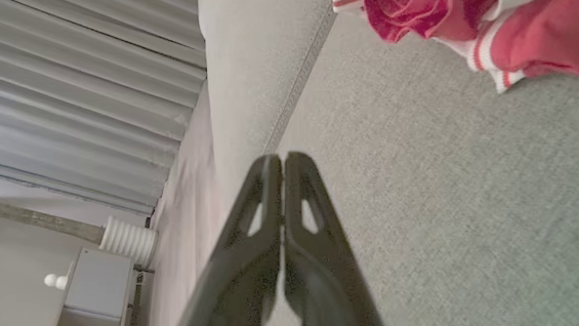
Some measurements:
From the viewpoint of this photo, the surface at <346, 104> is 12.5 inches away.
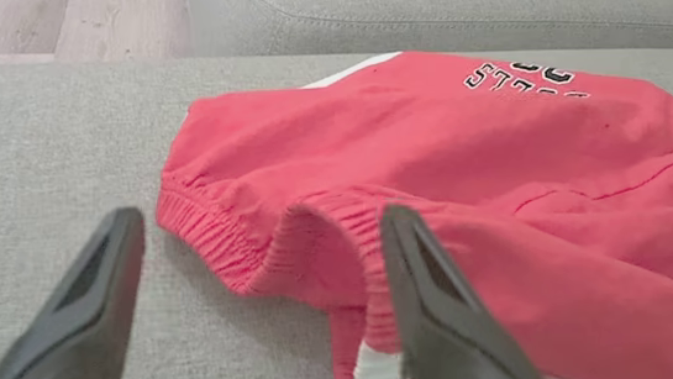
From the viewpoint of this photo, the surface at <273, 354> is 7.7 inches away.
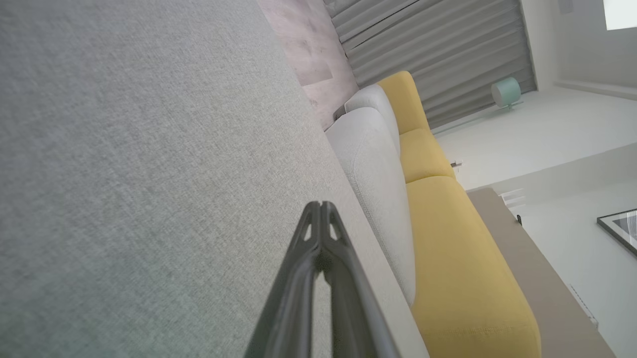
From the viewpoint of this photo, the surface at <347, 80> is 107.8 inches away.
